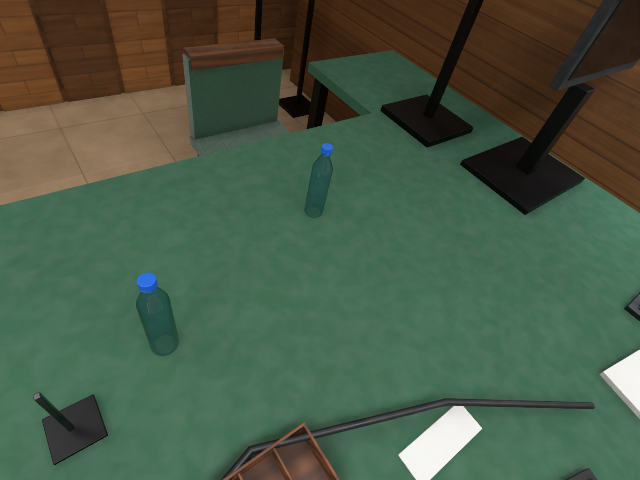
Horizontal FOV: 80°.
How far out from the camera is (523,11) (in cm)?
168.8

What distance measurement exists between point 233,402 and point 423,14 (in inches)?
84.89

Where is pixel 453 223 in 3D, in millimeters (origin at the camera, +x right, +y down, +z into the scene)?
(453, -56, 1299)

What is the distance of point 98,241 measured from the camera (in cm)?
101.2

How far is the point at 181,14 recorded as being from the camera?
2640mm

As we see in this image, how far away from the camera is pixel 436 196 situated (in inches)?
54.40

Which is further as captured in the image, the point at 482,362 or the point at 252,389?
the point at 482,362

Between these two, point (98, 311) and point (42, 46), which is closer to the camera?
point (98, 311)

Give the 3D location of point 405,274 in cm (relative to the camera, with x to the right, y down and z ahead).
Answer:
(24.9, 10.0, 111.4)

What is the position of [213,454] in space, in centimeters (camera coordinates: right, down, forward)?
(-20.4, 41.1, 73.4)

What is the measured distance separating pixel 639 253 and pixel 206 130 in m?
1.837

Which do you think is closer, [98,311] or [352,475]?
[352,475]

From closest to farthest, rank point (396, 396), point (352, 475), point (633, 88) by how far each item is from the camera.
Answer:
1. point (352, 475)
2. point (396, 396)
3. point (633, 88)

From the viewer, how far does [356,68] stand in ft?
6.499

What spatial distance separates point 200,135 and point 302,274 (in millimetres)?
1115

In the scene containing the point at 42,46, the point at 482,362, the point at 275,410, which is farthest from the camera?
the point at 42,46

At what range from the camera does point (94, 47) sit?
2473 mm

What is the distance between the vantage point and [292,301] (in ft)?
3.246

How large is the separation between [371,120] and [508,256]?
80.8cm

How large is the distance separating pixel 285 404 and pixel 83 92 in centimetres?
273.1

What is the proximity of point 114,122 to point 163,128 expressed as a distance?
0.311 metres

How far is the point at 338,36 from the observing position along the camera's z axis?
266.4cm

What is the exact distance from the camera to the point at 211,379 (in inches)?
32.52
